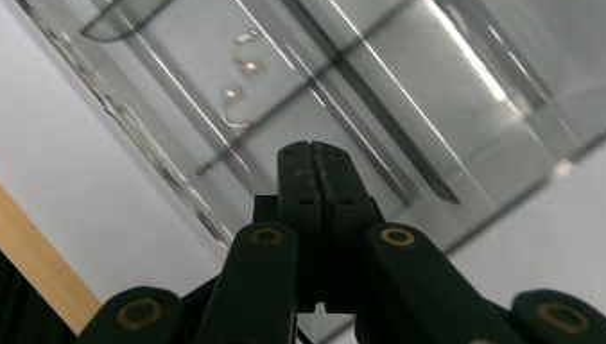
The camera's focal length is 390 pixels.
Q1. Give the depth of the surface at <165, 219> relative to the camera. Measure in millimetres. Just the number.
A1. 155

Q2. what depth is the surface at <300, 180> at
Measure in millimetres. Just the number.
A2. 90

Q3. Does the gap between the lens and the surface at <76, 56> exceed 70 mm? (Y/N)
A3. Y.

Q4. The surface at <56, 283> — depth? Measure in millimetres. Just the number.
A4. 179

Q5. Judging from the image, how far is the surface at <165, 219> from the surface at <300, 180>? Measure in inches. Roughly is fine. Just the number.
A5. 3

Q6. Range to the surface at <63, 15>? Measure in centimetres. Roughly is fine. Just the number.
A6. 14

